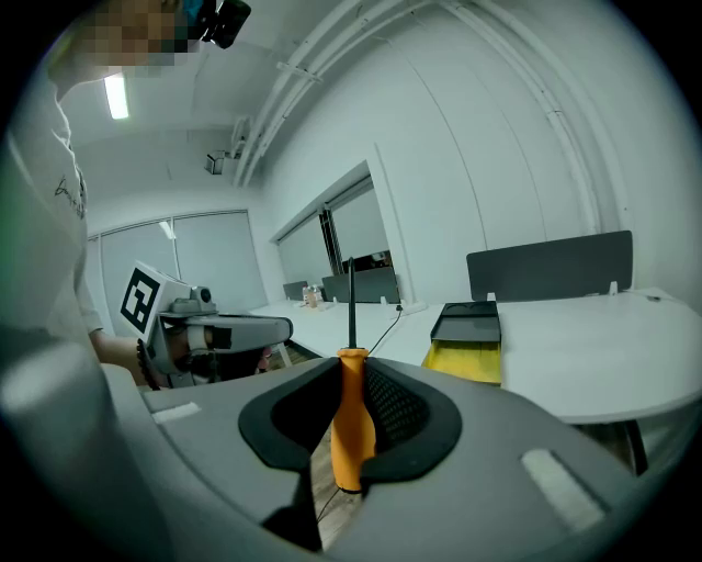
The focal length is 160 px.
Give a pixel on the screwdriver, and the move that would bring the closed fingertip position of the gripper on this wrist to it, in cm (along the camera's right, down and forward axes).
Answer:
(348,422), offset (0.4, 5.1, -0.9)

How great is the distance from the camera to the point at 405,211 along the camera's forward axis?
3.126 ft

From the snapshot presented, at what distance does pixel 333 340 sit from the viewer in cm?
75.0

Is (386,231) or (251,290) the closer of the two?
(386,231)

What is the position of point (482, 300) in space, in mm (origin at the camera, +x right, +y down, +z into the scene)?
(615, 108, 665)

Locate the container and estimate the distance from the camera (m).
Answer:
(466, 319), 0.486 m

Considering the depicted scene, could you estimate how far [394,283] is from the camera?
3.333 ft

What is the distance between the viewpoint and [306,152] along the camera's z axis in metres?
1.477

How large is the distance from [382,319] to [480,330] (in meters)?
0.513

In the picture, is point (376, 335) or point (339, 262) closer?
point (376, 335)

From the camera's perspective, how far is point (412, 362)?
17.93 inches

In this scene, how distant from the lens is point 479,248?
713 millimetres

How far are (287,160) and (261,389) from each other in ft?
7.945

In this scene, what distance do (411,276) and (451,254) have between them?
0.922 ft

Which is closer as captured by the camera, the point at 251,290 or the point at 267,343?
the point at 267,343

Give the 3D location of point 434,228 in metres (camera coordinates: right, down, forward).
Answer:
(0.462, -0.274, 0.853)

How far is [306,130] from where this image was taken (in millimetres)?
1410

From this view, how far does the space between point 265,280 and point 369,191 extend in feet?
6.885

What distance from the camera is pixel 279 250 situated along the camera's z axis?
8.731 ft
